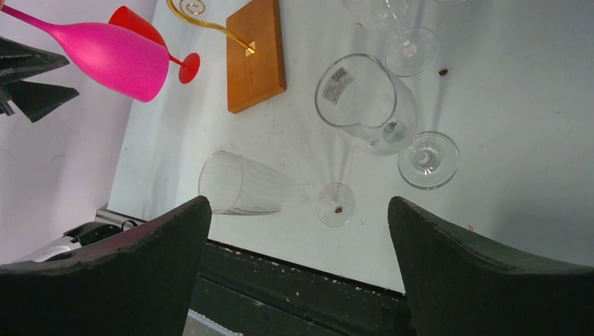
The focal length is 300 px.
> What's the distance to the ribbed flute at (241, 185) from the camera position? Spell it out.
Twenty-three centimetres
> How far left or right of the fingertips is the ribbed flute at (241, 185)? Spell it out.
Left: four centimetres
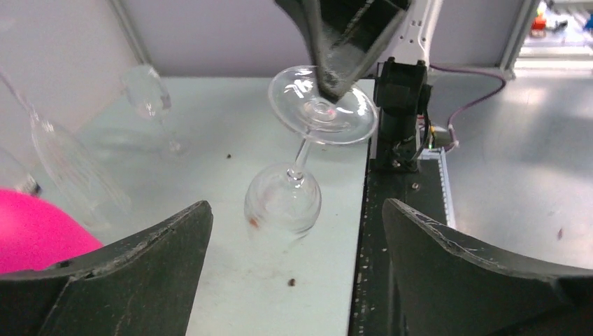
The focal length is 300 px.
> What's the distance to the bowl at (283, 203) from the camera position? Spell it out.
Twenty-four centimetres
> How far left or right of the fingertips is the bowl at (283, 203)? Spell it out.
Left: one centimetre
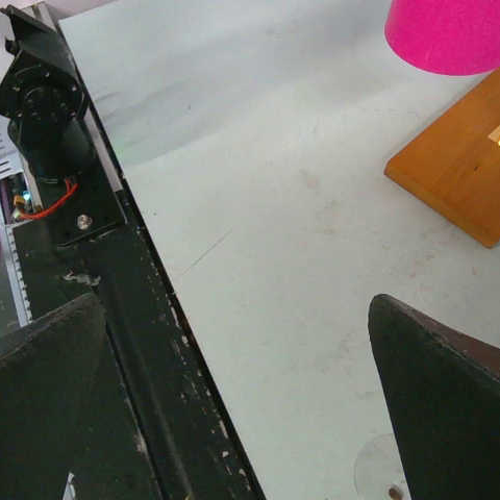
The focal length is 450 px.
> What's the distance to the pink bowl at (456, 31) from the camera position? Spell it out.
Twenty-five centimetres
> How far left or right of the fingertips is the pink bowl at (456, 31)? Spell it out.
Right: twelve centimetres
